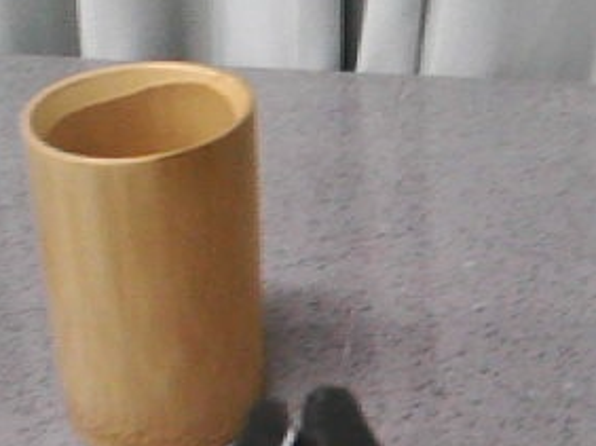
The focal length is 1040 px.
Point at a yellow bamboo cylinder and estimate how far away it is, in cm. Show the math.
Position in the image: (146, 345)
Opposite edges: (46, 267), (259, 259)
Size in the image = sqrt((259 - 46)^2 + (267 - 259)^2) = 213 px
Actual size: about 7.4 cm
Depth = focal length * actual size / size in the image = 1040 * 7.4 / 213 = 36.1 cm
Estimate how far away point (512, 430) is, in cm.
40.0
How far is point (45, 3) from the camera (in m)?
0.767
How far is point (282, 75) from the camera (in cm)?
70.8
